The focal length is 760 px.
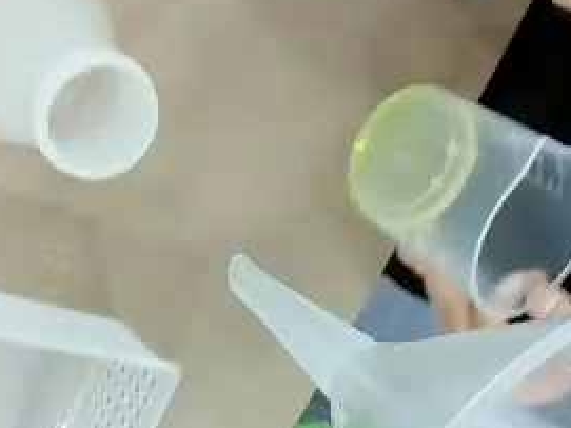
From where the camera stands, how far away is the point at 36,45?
0.29 meters

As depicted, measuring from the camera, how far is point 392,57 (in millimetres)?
536

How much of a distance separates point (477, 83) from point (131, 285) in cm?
30.7

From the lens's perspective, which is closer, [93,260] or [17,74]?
[17,74]

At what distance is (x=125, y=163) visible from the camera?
0.29 metres

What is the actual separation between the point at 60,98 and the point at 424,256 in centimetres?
22.2

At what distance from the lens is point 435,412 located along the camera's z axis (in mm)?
119

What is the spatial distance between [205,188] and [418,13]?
0.648ft

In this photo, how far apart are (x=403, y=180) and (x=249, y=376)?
0.773ft

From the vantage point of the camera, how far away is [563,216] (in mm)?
391

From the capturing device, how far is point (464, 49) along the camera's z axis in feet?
1.85

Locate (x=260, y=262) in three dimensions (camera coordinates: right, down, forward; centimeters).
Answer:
(-1.8, 3.4, 54.3)

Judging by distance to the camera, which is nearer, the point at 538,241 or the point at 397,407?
the point at 397,407

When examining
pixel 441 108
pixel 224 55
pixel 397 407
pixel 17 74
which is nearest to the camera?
pixel 397 407

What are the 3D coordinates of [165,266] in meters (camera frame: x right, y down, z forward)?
(-0.081, 0.035, 0.505)

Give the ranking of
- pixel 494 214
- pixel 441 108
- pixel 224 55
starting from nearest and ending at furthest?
pixel 494 214
pixel 441 108
pixel 224 55

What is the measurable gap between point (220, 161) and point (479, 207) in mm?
187

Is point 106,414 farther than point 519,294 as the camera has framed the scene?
Yes

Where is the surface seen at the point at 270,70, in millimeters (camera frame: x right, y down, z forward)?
(-10, -94, 491)

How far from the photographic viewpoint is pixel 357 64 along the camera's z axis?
52.2cm

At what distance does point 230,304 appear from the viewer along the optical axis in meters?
0.54

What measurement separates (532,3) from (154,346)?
1.325 ft

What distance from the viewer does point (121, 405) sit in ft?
1.58
